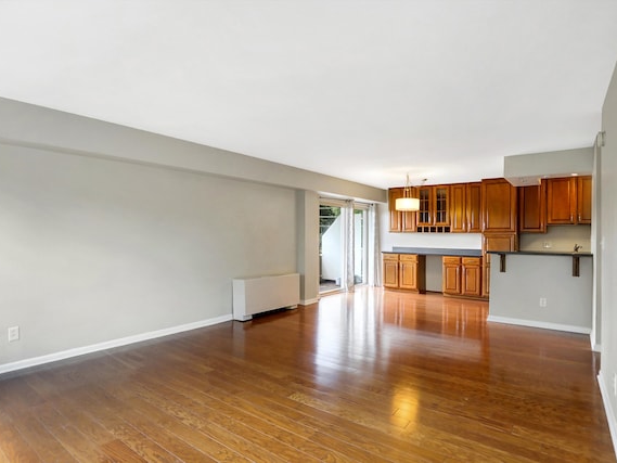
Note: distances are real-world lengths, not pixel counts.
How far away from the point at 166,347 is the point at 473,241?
674 cm

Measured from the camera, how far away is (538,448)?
2329 millimetres

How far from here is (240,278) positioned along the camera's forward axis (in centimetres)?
576

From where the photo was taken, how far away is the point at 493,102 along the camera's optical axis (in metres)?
3.23

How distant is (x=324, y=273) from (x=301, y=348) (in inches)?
208

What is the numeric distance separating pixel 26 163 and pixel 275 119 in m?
2.43

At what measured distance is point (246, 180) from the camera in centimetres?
553

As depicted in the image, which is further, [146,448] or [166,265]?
[166,265]

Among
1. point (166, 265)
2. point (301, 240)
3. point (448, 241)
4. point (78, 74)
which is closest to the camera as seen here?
point (78, 74)

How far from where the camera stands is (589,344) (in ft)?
15.0

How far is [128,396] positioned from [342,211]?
613 centimetres

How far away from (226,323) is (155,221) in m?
1.83

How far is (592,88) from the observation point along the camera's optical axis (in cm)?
296

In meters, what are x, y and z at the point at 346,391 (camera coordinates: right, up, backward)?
(0.31, -1.34, -3.11)

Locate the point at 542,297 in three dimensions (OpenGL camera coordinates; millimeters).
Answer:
(3297, -932, -5351)

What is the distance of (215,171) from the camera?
4.89 meters

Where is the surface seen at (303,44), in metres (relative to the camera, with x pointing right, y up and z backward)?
(-0.03, 1.12, -2.24)

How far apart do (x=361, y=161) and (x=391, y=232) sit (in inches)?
157

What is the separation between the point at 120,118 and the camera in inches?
143

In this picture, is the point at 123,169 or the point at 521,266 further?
the point at 521,266

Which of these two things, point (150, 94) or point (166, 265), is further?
point (166, 265)

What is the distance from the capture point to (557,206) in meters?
6.70

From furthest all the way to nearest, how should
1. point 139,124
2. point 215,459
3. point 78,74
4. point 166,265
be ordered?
point 166,265, point 139,124, point 78,74, point 215,459
